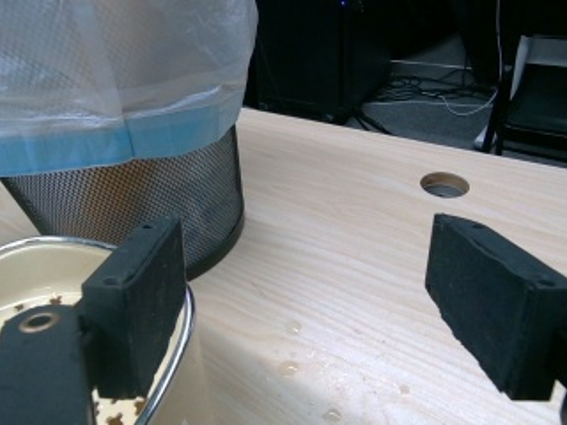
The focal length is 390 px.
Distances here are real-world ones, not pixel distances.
**Question:** Say how far point x=298, y=87 is from point x=312, y=273.
**Answer:** ~1612 millimetres

**Question:** Which of point x=298, y=87 and point x=78, y=131 is at the greater distance from the camera?
**Answer:** point x=298, y=87

**Question:** Compute the depth of point x=277, y=289 in camera coordinates.
**Answer:** ~328 millimetres

